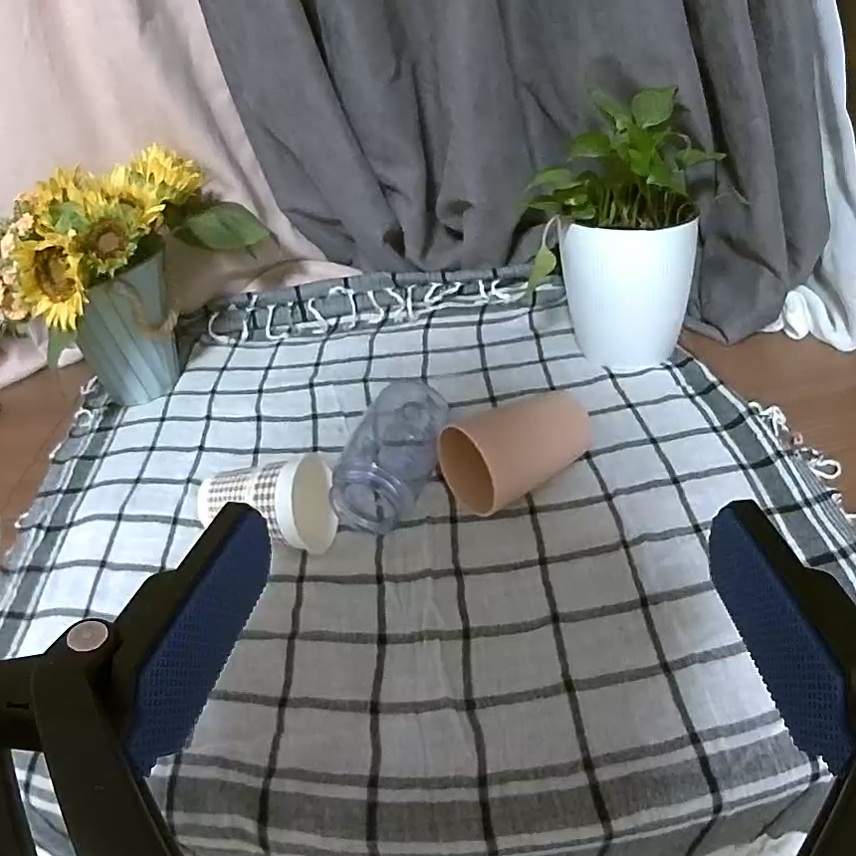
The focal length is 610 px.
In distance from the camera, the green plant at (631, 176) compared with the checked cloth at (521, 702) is farther.
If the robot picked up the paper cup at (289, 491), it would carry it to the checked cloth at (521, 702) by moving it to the right in the frame.
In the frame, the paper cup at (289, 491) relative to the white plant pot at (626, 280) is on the left.
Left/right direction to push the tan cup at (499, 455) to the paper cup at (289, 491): left.
